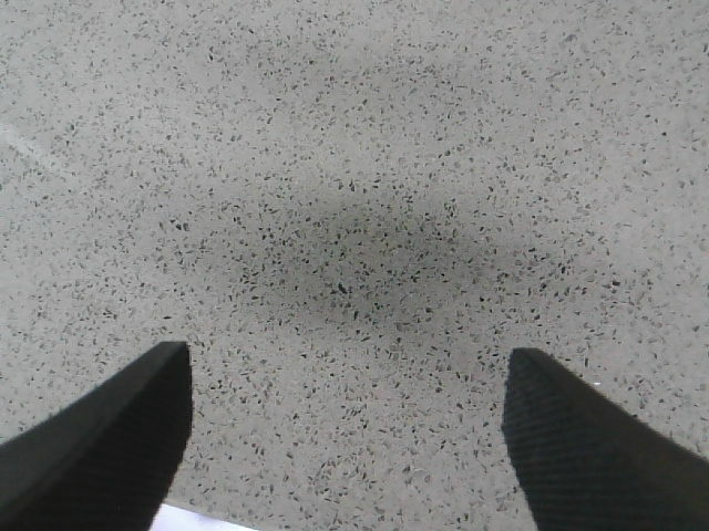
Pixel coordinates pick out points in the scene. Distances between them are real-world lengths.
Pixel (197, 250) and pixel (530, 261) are 15.4 centimetres apart.
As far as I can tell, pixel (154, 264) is 26.1 centimetres from the camera.
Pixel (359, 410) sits 23.6 centimetres from the camera.
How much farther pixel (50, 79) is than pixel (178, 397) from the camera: 17.9 centimetres.
